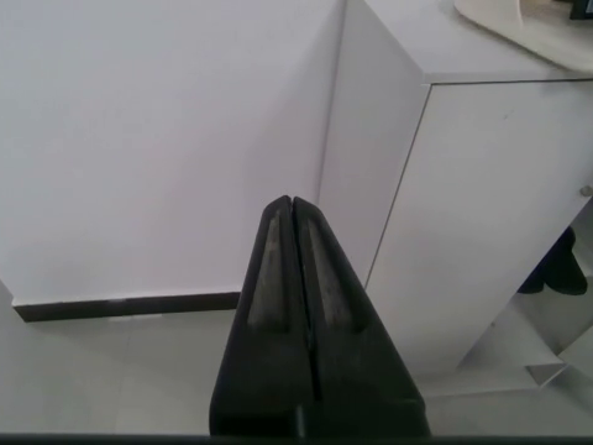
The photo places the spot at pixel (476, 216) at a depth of 48 centimeters.
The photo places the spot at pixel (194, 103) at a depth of 62 centimeters.
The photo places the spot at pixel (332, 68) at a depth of 62 centimeters.
